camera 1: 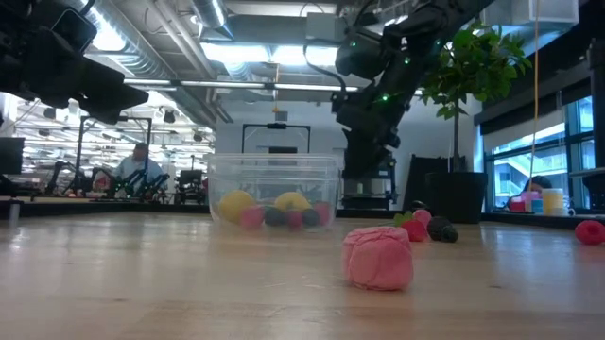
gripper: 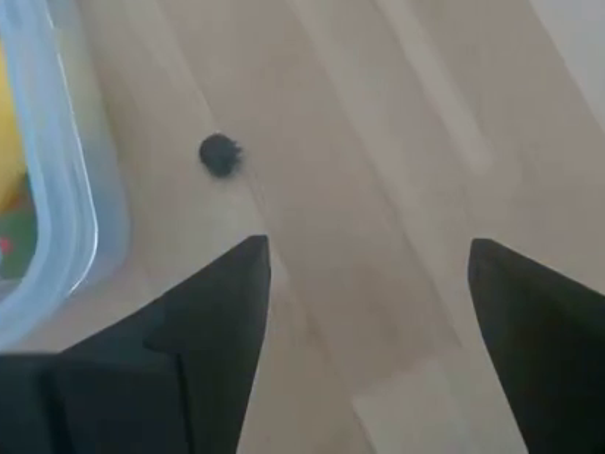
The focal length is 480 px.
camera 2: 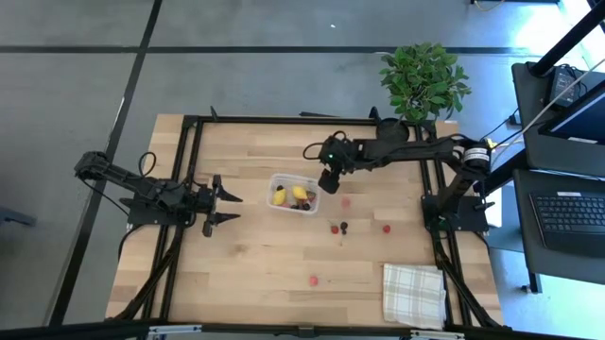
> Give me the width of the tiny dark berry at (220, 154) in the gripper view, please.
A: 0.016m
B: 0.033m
A
